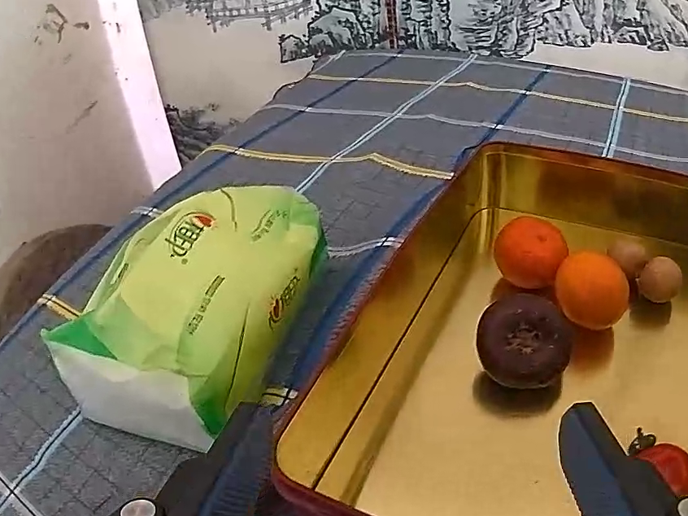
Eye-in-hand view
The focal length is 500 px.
In the real world, how wide is the dark brown fruit at column 524, row 334?
1) 0.020 m
2) 0.042 m
3) 0.009 m
4) 0.087 m
2) 0.042 m
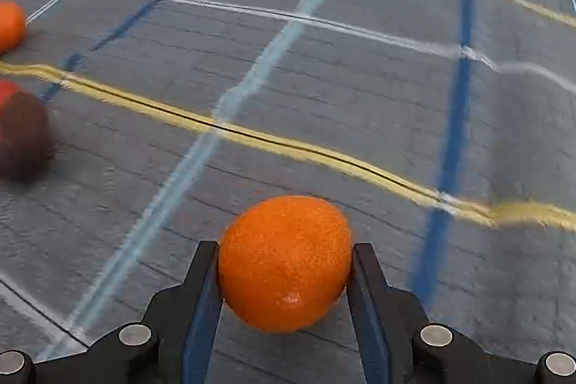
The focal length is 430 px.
In the real world, how wide is the orange at column 286, row 252?
1) 0.034 m
2) 0.051 m
3) 0.076 m
4) 0.114 m
1) 0.034 m
